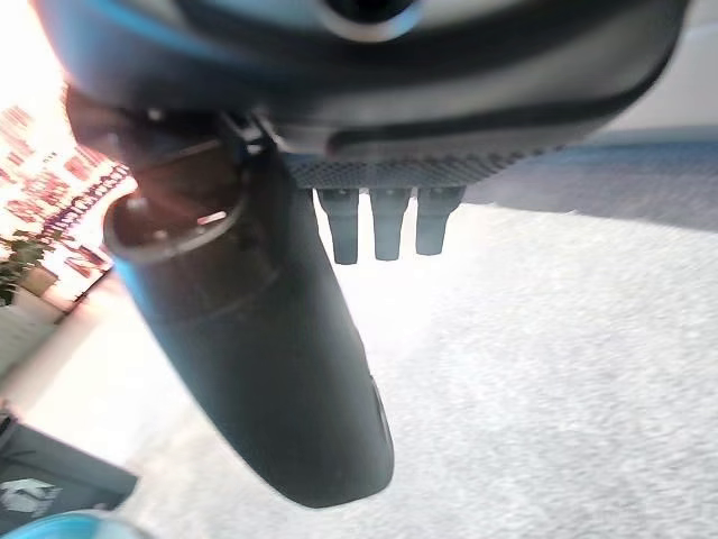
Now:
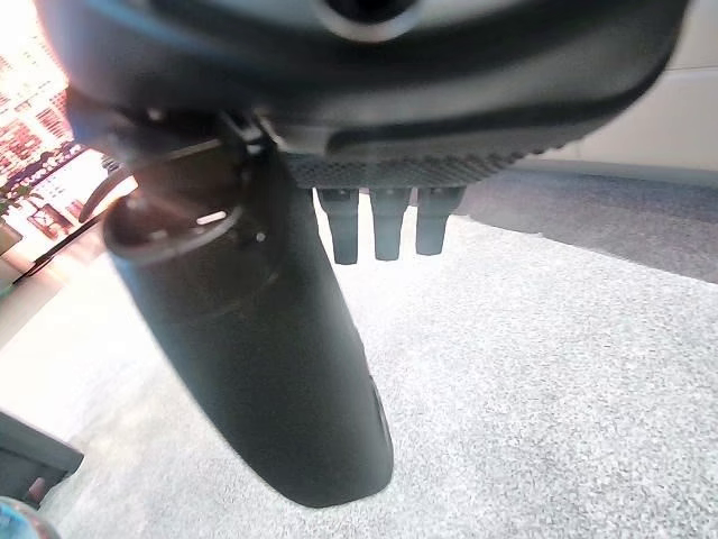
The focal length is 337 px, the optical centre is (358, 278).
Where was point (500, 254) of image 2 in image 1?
[533, 237]
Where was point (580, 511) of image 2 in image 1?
[654, 490]
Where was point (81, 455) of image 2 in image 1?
[136, 477]
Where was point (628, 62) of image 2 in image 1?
on the gripper
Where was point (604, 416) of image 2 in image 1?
[669, 389]
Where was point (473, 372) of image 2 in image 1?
[522, 359]
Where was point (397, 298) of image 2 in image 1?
[430, 293]
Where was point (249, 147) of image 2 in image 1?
on the gripper
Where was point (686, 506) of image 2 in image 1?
out of view
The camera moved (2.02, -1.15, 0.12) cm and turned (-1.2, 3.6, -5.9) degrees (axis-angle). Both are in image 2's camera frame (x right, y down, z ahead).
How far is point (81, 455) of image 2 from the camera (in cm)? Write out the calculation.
Match in image 1: (136, 477)
Lens distortion: small
Without the rotation = (136, 477) rotated by (1.2, -3.6, 5.9) degrees = (87, 451)
Disparity in x = 87 − 81 = 6 px, too small to triangulate
Depth by eye ≈ 79.1 cm
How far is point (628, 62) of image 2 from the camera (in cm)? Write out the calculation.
Match in image 1: it moves with the camera, so can't triangulate
Depth by eye ≈ 4.3 cm
